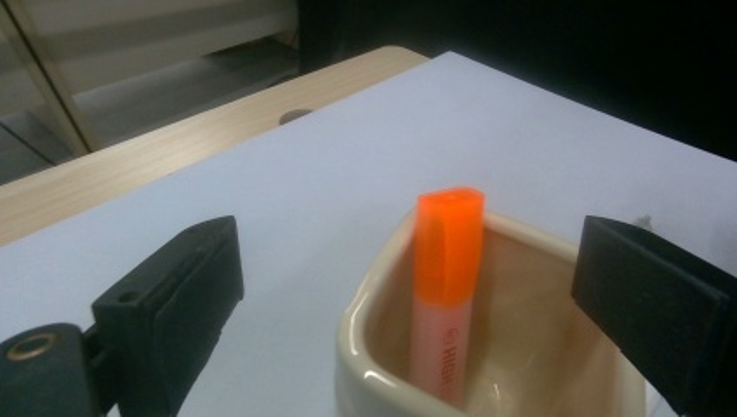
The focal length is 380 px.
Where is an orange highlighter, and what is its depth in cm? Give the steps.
Position in the image: (447, 291)
Opposite edges: (413, 290), (471, 298)
Size in pixels = √((471 - 413)² + (298 - 290)²) = 59 px
True size ≈ 2.2 cm
Depth = focal length × true size / size in pixels = 380 × 2.2 / 59 = 14.2 cm
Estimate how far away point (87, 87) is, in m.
1.191
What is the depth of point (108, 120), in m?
1.462
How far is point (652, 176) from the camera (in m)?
0.347
